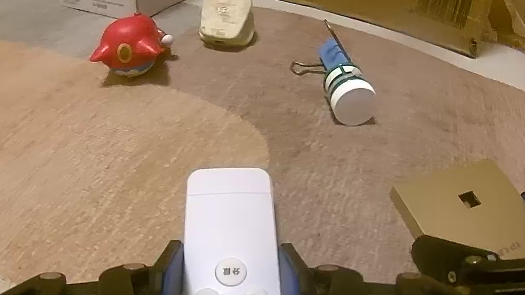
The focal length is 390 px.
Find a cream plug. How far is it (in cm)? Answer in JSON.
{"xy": [224, 18], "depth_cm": 30.2}
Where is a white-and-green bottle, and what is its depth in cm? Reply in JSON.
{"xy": [351, 89], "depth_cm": 23.0}
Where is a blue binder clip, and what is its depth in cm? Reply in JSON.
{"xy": [332, 53], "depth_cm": 28.9}
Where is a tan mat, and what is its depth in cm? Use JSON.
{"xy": [63, 151], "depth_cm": 21.9}
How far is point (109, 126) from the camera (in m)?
0.237
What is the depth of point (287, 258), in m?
0.126
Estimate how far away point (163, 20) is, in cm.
35.5
